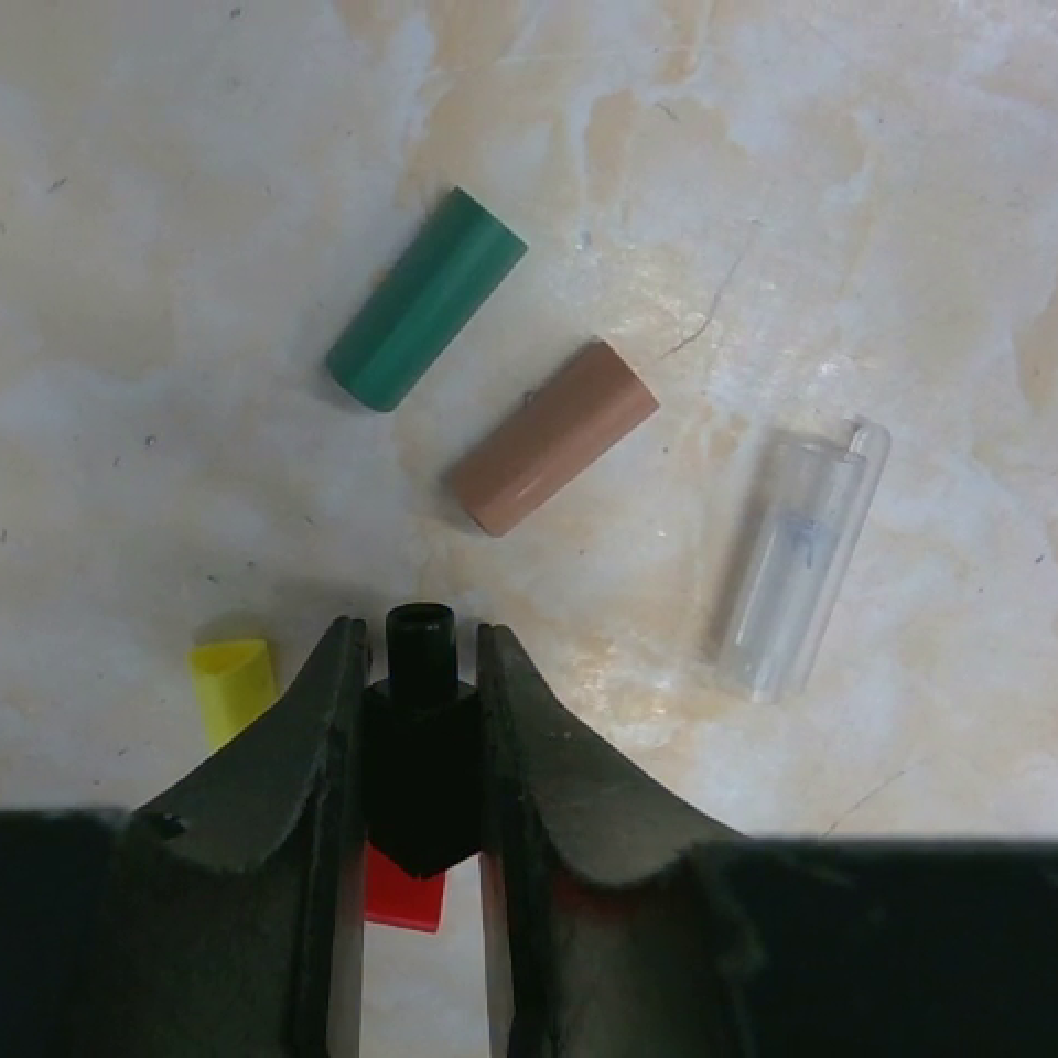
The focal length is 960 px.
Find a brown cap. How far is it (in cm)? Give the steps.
Location: (589, 406)
Endpoints: (470, 512), (630, 370)
Size in pixels = sqrt((630 - 470)**2 + (512 - 370)**2) = 214 px
Actual size ~ 3.0 cm
Distance = focal length * actual size / size in pixels = 960 * 3.0 / 214 = 13.5 cm
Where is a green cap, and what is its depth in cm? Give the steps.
Location: (468, 252)
Endpoints: (348, 392), (492, 216)
Size in pixels = sqrt((492 - 348)**2 + (392 - 216)**2) = 227 px
Actual size ~ 3.0 cm
Distance = focal length * actual size / size in pixels = 960 * 3.0 / 227 = 12.7 cm
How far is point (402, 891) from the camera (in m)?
0.16
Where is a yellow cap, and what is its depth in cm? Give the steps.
Location: (234, 677)
Endpoints: (196, 700), (274, 683)
Size in pixels = sqrt((274 - 196)**2 + (700 - 683)**2) = 80 px
Actual size ~ 1.2 cm
Distance = focal length * actual size / size in pixels = 960 * 1.2 / 80 = 14.4 cm
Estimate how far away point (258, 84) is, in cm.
12.6
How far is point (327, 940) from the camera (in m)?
0.08
